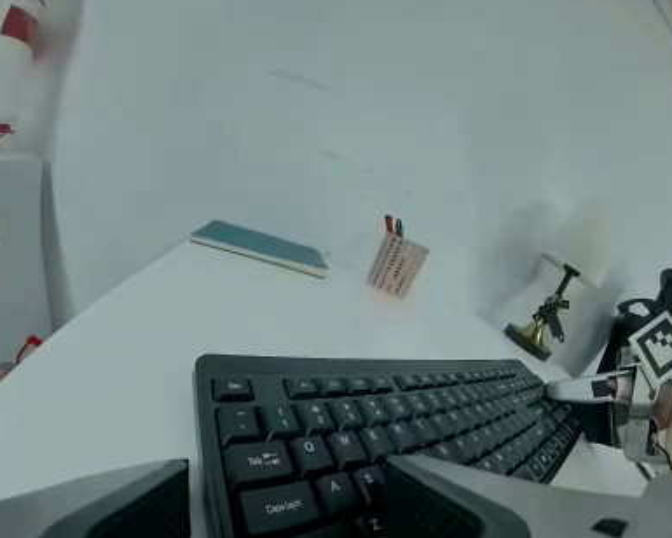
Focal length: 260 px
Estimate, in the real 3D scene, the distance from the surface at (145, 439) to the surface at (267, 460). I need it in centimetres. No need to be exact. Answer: About 6 centimeters.
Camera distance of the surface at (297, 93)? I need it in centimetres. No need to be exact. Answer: Looks like 46 centimeters.
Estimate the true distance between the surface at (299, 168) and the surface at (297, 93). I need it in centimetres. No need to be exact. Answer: Around 14 centimeters, point to point.
